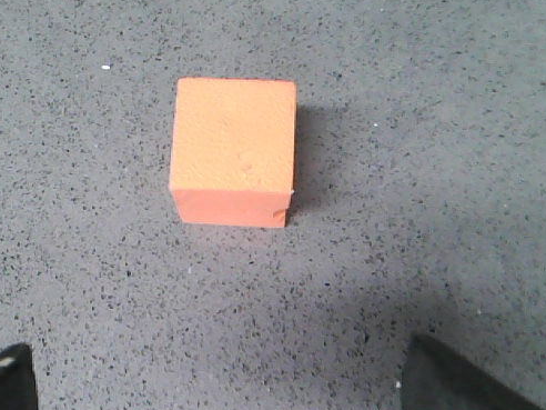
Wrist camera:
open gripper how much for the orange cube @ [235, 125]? 2.3 in
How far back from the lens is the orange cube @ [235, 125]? 10.6 in
